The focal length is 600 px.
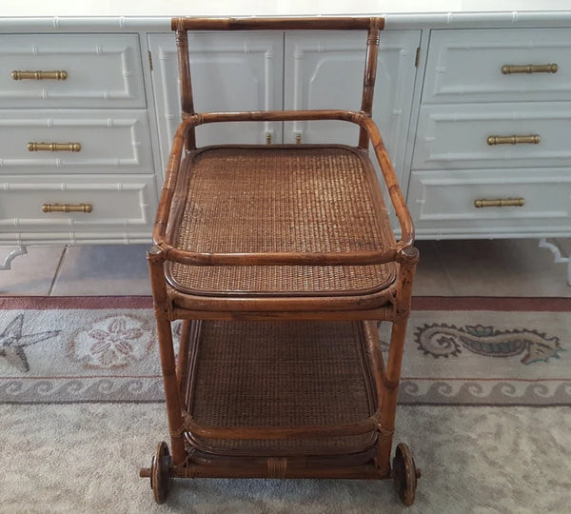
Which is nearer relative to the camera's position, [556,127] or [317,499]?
[317,499]

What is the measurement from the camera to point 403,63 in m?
1.26

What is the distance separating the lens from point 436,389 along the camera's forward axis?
1297 millimetres

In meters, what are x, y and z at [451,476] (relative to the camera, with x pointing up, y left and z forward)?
(-0.41, -0.31, 1.11)

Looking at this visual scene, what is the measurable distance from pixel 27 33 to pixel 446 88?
877 millimetres

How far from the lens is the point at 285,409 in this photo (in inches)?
43.6

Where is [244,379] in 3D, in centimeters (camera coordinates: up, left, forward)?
(-24, 8, 117)

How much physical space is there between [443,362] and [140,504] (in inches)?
28.4

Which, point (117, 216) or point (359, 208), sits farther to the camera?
point (117, 216)

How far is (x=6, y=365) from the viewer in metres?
1.34

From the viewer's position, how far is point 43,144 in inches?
52.1

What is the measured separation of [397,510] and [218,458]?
33cm

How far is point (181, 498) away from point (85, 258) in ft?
2.83

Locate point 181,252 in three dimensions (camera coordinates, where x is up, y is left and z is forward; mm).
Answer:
(6, 142, 813)

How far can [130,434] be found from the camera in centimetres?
119

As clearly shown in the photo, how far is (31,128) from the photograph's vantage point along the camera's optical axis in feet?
4.30

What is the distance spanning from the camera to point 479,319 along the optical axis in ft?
4.90

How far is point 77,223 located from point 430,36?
913mm

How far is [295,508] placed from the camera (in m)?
1.05

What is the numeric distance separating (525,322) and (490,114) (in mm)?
527

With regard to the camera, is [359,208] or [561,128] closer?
[359,208]
